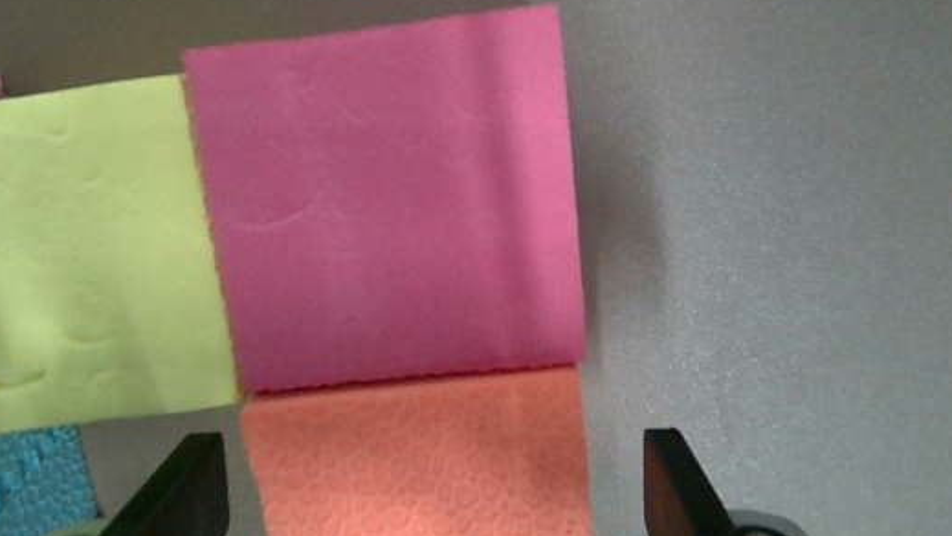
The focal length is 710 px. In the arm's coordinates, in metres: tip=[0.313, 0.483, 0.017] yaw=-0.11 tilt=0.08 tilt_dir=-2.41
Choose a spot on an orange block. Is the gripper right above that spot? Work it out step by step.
Orange block: pixel (424, 492)
Where the gripper would land: (435, 439)
Error right in the picture ≈ 0.003 m
Error up in the picture ≈ 0.013 m, after correcting for the viewing angle (in raw pixels, the point is below the landing spot)
Picture right, in the arm's axes = (cos(yaw), sin(yaw)) = (cos(-0.11), sin(-0.11)) = (0.994, -0.110)
Picture up, in the arm's axes = (-sin(yaw), cos(yaw)) = (0.110, 0.994)
Move = error right · picture right + error up · picture up = 0.003 · (0.994, -0.110) + 0.013 · (0.110, 0.994) = (0.004, 0.013) m
Goal = tip + move = (0.313, 0.483) + (0.004, 0.013) = (0.317, 0.496) m
Distance to move = √(0.004² + 0.013²) = 0.014 m
Lined up (within 0.02 m)? 0.014 < 0.02, so yes
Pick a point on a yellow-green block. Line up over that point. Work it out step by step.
Yellow-green block: pixel (54, 261)
Where the gripper would land: (435, 439)
Error right in the picture ≈ -0.060 m
Error up in the picture ≈ 0.054 m
Picture right, in the arm's axes = (cos(yaw), sin(yaw)) = (cos(-0.11), sin(-0.11)) = (0.994, -0.110)
Picture up, in the arm's axes = (-sin(yaw), cos(yaw)) = (0.110, 0.994)
Move = error right · picture right + error up · picture up = -0.060 · (0.994, -0.110) + 0.054 · (0.110, 0.994) = (-0.054, 0.060) m
Goal = tip + move = (0.313, 0.483) + (-0.054, 0.060) = (0.259, 0.543) m
Distance to move = √((-0.054)² + 0.060²) = 0.081 m
Lined up before the move (within 0.02 m)? 0.081 ≥ 0.02, so no
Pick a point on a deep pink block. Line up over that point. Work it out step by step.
Deep pink block: pixel (386, 199)
Where the gripper would land: (435, 439)
Error right in the picture ≈ -0.002 m
Error up in the picture ≈ 0.065 m
Picture right, in the arm's axes = (cos(yaw), sin(yaw)) = (cos(-0.11), sin(-0.11)) = (0.994, -0.110)
Picture up, in the arm's axes = (-sin(yaw), cos(yaw)) = (0.110, 0.994)
Move = error right · picture right + error up · picture up = -0.002 · (0.994, -0.110) + 0.065 · (0.110, 0.994) = (0.005, 0.065) m
Goal = tip + move = (0.313, 0.483) + (0.005, 0.065) = (0.318, 0.548) m
Distance to move = √(0.005² + 0.065²) = 0.065 m
Lined up before the move (within 0.02 m)? 0.065 ≥ 0.02, so no
